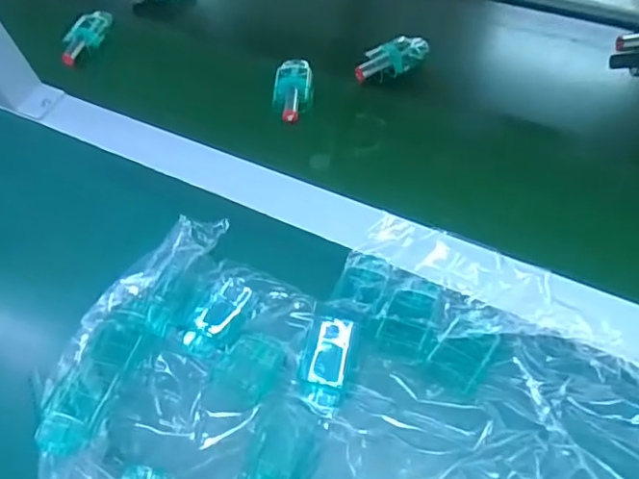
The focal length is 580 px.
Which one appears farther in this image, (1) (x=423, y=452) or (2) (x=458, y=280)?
(2) (x=458, y=280)

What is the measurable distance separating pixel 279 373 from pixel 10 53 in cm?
42.2

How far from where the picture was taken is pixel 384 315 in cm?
39.1

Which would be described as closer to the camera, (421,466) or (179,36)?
(421,466)

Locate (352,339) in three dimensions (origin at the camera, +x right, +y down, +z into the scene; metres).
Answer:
(0.022, 0.067, 0.387)

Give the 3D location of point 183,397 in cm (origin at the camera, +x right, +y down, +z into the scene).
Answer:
(-8.9, 10.3, 37.5)

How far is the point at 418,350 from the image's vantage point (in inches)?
14.72

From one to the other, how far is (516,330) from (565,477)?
0.092m

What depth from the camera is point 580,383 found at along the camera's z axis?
0.353 m

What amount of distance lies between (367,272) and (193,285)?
0.430 ft

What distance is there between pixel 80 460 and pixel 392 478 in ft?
0.628

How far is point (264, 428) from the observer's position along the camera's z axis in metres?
0.368

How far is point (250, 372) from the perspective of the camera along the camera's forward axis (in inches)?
15.15

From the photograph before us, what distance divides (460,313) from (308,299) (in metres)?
0.105

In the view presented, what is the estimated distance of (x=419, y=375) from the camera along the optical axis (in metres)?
0.372

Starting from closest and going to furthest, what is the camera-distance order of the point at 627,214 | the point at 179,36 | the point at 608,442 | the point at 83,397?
the point at 608,442
the point at 83,397
the point at 179,36
the point at 627,214

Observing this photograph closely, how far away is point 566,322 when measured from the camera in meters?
0.385

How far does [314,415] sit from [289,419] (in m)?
0.017

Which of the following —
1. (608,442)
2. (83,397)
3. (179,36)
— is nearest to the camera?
(608,442)

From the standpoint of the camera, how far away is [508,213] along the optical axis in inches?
42.06

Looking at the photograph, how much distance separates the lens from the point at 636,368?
0.358 metres

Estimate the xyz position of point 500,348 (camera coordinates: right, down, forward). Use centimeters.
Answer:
(11.8, 7.1, 37.6)
